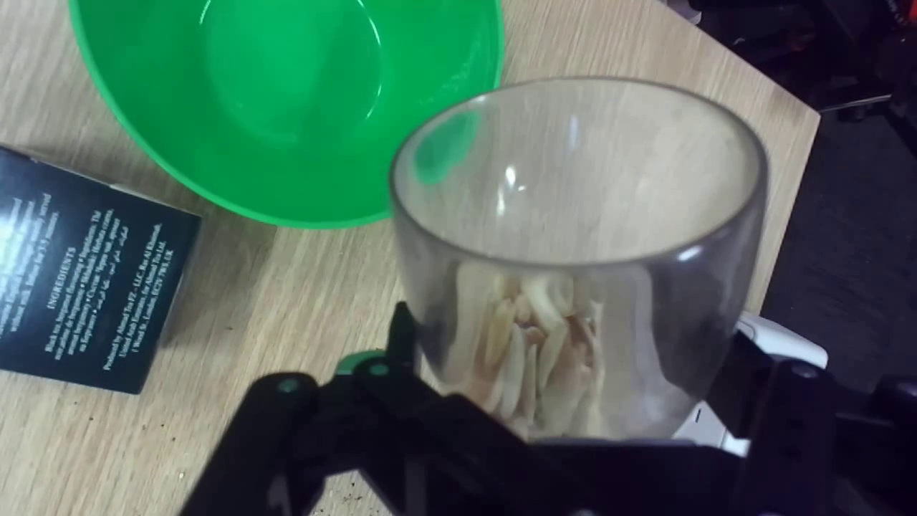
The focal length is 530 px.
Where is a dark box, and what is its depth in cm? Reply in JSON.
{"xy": [94, 279], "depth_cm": 18.3}
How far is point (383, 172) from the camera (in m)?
0.253
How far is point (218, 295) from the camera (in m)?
0.261
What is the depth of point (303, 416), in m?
0.099
